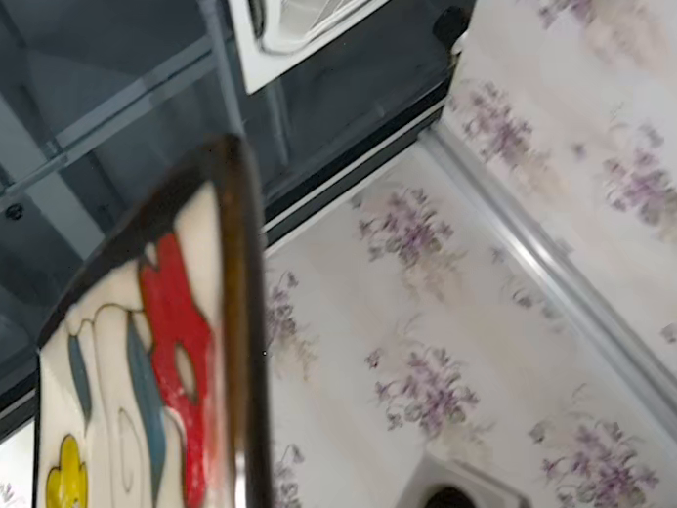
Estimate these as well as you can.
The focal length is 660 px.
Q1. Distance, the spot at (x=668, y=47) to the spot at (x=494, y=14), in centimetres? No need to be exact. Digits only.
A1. 19

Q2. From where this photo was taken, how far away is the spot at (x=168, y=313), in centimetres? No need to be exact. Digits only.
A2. 11

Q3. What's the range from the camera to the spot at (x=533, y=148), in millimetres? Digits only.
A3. 793

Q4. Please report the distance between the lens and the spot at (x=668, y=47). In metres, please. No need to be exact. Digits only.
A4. 0.59

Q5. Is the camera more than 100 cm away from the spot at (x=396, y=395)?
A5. No.

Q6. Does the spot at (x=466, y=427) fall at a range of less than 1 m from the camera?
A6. Yes.

